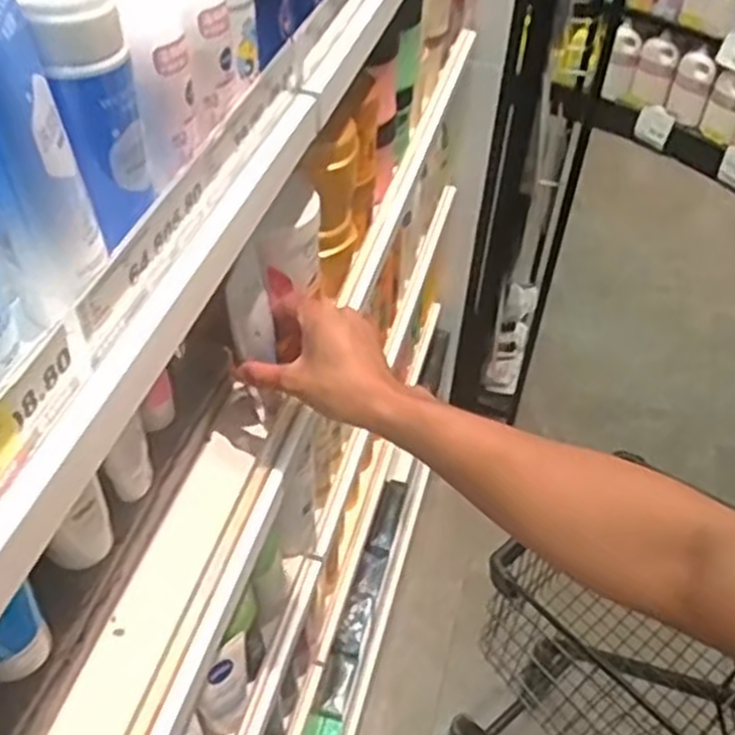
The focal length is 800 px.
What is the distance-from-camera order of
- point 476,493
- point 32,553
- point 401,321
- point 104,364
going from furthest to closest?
point 401,321
point 476,493
point 104,364
point 32,553

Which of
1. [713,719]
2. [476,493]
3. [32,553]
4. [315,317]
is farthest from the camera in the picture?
[713,719]

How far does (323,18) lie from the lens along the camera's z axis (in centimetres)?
61.4

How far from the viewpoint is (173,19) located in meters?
0.428

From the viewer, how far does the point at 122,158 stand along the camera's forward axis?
0.389 metres

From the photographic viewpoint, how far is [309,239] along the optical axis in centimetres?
74.9

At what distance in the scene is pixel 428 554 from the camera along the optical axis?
203.2 centimetres

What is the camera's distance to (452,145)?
1.648 metres

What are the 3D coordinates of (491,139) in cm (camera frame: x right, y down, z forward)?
(26.2, -47.2, 169.2)

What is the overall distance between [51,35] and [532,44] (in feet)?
4.595

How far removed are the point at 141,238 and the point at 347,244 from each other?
50.1 cm

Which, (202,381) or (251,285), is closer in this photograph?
(251,285)

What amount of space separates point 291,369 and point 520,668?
2.908 feet

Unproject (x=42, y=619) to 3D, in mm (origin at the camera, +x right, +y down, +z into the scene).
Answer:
(-224, 175, 553)

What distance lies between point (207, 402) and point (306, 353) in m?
0.130

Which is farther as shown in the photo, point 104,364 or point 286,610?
point 286,610

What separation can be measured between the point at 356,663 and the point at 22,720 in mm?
1142

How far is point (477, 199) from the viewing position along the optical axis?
184.0cm

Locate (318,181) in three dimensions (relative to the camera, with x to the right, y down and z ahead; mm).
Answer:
(-44, -170, 757)

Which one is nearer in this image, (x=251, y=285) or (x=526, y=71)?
(x=251, y=285)

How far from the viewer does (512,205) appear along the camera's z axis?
187.1 cm

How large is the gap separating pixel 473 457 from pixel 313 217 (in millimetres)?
288

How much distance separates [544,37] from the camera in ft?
5.191
